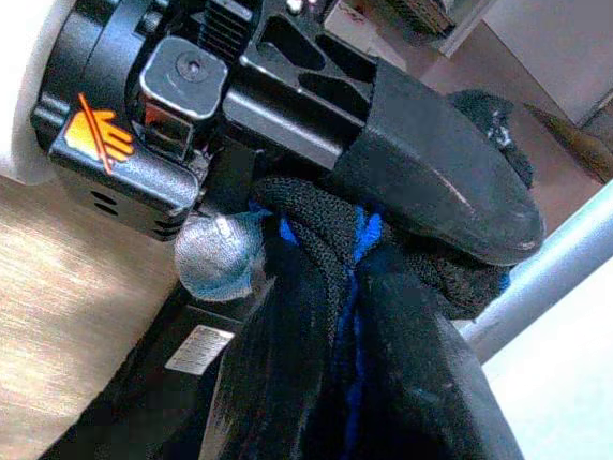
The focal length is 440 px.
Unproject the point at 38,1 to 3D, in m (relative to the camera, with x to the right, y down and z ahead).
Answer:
(-0.046, -0.039, 0.072)

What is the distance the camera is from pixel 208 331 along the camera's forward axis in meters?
0.31

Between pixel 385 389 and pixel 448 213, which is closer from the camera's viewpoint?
pixel 385 389

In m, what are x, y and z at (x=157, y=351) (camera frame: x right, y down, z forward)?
(-0.103, 0.083, 0.301)

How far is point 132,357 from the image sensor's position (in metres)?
0.30

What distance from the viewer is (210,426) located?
6.2 centimetres

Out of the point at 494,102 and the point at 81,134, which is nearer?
the point at 81,134

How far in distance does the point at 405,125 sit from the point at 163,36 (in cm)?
5.0

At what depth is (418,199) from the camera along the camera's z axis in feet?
0.28

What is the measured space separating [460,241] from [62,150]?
0.256 ft

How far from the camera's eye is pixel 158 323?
0.29m

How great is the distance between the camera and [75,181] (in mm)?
83

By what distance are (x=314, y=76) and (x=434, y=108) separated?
1.03 inches

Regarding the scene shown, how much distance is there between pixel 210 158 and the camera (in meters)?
0.09

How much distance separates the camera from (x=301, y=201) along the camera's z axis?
0.271 feet

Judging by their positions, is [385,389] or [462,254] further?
[462,254]

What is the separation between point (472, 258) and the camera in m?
0.10

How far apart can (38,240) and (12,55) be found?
0.580ft

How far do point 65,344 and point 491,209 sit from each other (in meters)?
0.27

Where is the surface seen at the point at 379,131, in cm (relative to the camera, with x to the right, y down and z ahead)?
(1.3, -1.8, 7.8)

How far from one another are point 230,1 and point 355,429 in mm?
80
